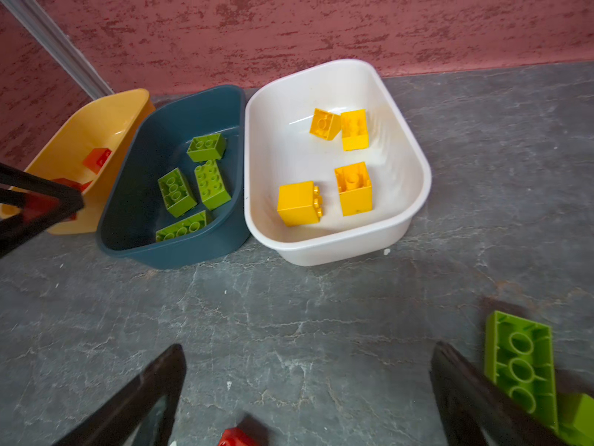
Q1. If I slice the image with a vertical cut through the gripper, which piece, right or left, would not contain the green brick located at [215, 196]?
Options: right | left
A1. right

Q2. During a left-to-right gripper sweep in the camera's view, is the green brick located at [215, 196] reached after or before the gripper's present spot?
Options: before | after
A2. before

